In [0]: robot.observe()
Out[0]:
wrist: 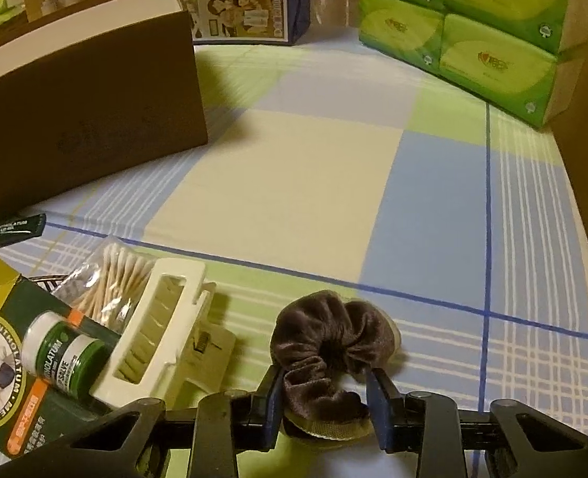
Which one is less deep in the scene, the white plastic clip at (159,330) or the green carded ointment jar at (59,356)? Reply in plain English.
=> Comparing the white plastic clip at (159,330) and the green carded ointment jar at (59,356), the smaller distance from the camera belongs to the green carded ointment jar.
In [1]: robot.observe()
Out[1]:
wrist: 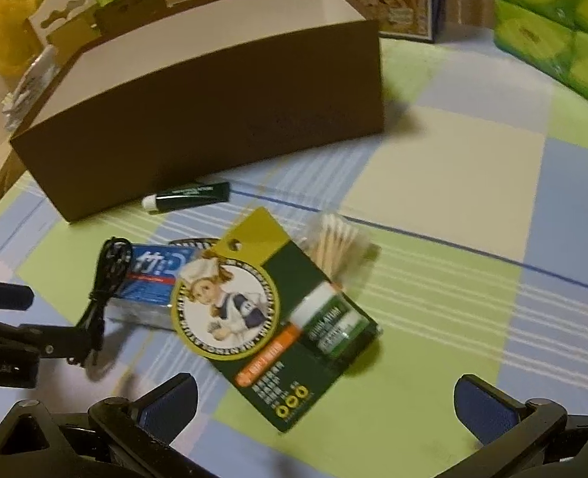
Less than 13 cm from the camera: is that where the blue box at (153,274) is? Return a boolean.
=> False
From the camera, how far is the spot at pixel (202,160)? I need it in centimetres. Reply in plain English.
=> As far as I can tell, the spot at pixel (202,160) is 35.5 cm from the camera.
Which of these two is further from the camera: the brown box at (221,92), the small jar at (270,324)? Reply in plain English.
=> When the brown box at (221,92) and the small jar at (270,324) are compared by camera distance, the farther is the brown box.
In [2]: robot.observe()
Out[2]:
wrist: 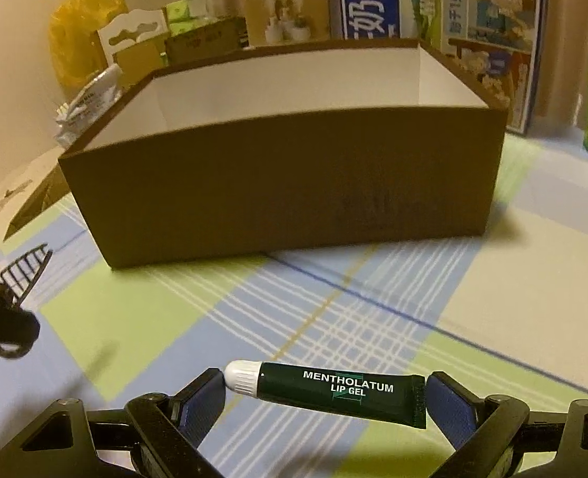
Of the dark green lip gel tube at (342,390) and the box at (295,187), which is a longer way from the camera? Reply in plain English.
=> Comparing how far the dark green lip gel tube at (342,390) and the box at (295,187) are from the camera, the farther is the box.
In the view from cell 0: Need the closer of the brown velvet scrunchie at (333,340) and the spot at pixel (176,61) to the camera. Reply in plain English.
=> Of the brown velvet scrunchie at (333,340) and the spot at pixel (176,61), the lower depth value goes to the brown velvet scrunchie at (333,340).
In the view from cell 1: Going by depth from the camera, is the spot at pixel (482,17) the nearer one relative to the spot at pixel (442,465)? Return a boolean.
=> False
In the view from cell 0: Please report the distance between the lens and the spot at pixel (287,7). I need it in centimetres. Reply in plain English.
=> Looking through the camera, the spot at pixel (287,7) is about 43.0 cm away.
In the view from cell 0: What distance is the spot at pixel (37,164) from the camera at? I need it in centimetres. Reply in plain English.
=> Along the camera's viewing axis, the spot at pixel (37,164) is 26.5 cm out.
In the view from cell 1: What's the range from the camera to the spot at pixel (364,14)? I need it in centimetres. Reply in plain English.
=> The distance between the camera and the spot at pixel (364,14) comes out to 30.0 cm.
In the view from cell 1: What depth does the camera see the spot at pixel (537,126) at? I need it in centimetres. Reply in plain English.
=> The spot at pixel (537,126) sits 33.4 cm from the camera.
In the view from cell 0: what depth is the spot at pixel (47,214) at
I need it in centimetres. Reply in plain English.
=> The estimated depth of the spot at pixel (47,214) from the camera is 28.0 cm.
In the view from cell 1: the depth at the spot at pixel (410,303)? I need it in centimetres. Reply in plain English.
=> Looking through the camera, the spot at pixel (410,303) is about 24.3 cm away.
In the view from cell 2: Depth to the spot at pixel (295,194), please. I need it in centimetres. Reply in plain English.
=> The z-distance from the camera to the spot at pixel (295,194) is 29.0 cm.
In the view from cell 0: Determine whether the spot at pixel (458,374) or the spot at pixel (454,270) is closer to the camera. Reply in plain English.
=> Comparing the spot at pixel (458,374) and the spot at pixel (454,270), the smaller distance from the camera belongs to the spot at pixel (458,374).
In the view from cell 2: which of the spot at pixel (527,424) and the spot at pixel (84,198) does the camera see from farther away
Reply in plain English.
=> Of the spot at pixel (527,424) and the spot at pixel (84,198), the one with the larger depth is the spot at pixel (84,198).
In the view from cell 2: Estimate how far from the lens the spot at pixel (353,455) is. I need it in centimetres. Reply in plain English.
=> In camera coordinates, the spot at pixel (353,455) has a depth of 18.8 cm.
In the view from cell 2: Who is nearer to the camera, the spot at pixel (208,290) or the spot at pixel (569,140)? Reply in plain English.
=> Looking at the spot at pixel (208,290) and the spot at pixel (569,140), the camera sits closer to the spot at pixel (208,290).
